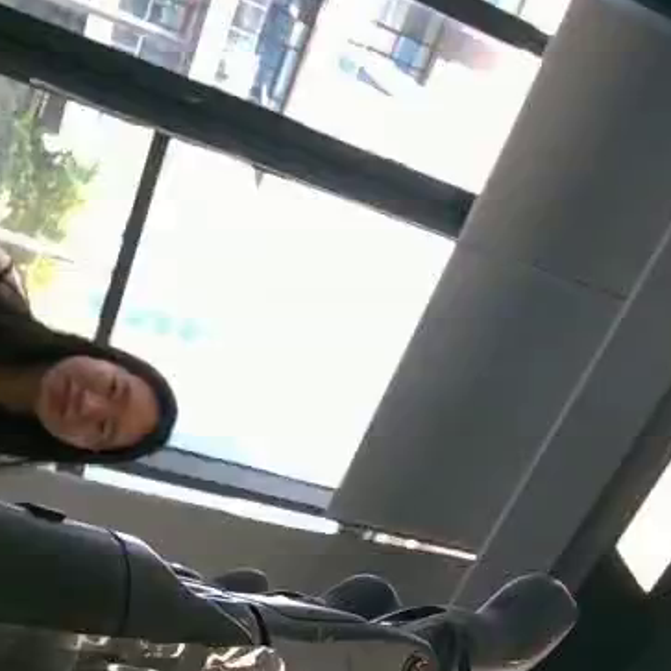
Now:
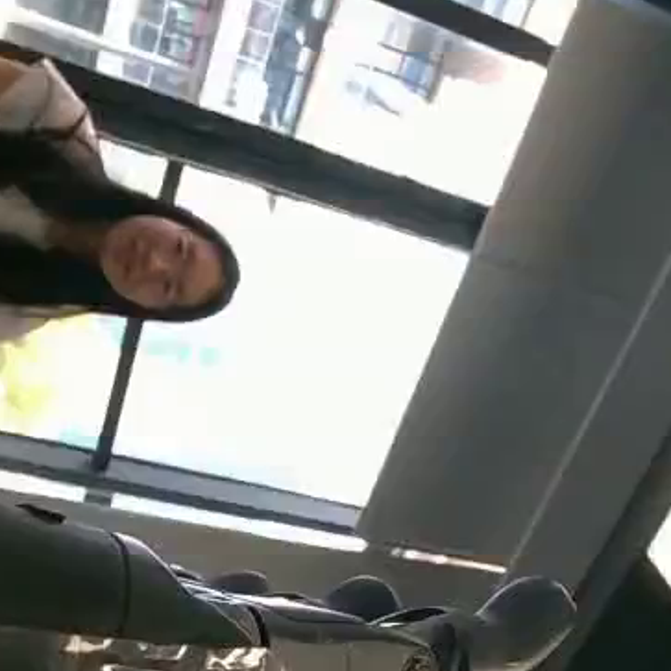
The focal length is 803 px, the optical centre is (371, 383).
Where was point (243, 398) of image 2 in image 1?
[220, 375]
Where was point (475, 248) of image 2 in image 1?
[460, 235]
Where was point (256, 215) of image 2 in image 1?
[241, 189]
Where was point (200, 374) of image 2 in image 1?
[181, 349]
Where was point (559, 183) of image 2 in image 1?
[547, 175]
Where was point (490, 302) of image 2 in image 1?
[473, 290]
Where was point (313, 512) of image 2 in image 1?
[285, 492]
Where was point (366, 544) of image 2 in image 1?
[338, 526]
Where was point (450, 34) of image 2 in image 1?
[445, 17]
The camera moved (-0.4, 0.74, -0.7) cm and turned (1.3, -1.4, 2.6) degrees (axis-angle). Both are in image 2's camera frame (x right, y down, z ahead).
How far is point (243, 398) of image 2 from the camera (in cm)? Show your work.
In image 1: (220, 375)
Lens distortion: small
Corrected for the turn = (220, 375) rotated by (-1.3, 1.4, -2.6) degrees = (240, 400)
Parallax in x = 240 - 243 = -3 px, too small to triangulate
Depth: about 307.0 cm
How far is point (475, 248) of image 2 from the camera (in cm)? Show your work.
In image 1: (460, 235)
Lens distortion: small
Corrected for the turn = (460, 235) rotated by (-1.3, 1.4, -2.6) degrees = (473, 249)
Parallax in x = 473 - 475 = -2 px, too small to triangulate
Depth: about 275.7 cm
